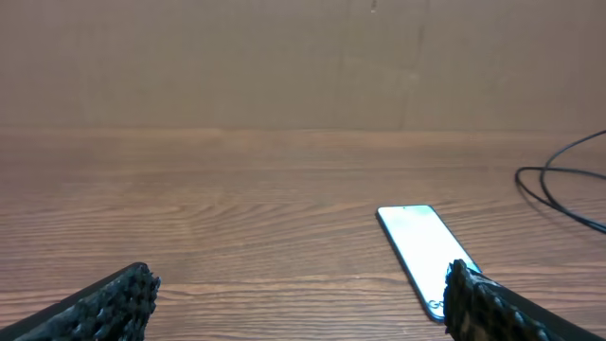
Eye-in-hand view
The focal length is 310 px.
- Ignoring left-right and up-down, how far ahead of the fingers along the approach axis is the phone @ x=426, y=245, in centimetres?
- 19.8cm
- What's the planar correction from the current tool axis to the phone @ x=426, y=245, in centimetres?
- right: 13.6cm; down: 15.1cm
